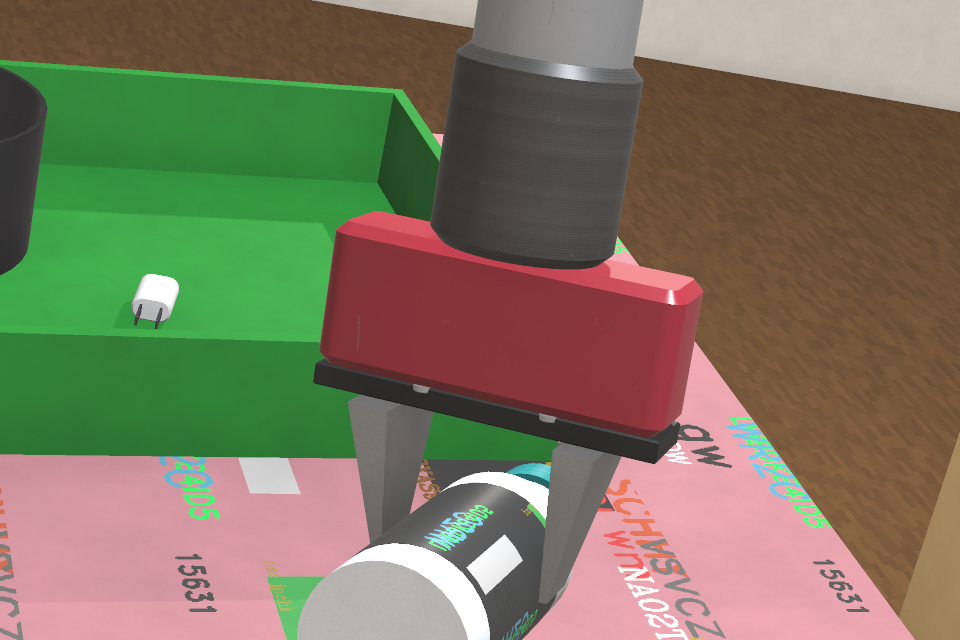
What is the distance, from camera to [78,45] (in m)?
4.372

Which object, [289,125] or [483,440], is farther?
[289,125]

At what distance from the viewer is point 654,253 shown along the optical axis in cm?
397.4

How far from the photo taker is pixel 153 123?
152.8 cm

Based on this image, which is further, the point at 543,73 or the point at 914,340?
the point at 914,340

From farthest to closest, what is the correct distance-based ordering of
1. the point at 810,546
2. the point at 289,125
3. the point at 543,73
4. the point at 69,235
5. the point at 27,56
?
the point at 27,56 > the point at 289,125 > the point at 69,235 > the point at 810,546 > the point at 543,73

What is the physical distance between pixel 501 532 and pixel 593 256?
74mm

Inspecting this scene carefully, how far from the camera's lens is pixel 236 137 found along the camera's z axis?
5.091 feet

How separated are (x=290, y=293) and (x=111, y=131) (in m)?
0.212

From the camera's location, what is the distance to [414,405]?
0.550m

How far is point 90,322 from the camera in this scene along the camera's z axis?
131.9 centimetres

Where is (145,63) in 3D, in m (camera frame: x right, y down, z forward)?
(-0.676, -0.519, 4.352)

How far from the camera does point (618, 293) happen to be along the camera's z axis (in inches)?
20.72

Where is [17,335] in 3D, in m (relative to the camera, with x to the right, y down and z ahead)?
(-0.245, 0.008, 1.139)

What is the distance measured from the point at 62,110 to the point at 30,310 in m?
0.233

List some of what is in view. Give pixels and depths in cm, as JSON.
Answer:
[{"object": "bottle", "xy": [445, 568], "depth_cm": 50.9}]

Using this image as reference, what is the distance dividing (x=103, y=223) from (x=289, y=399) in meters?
0.304

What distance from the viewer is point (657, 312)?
52.4 cm
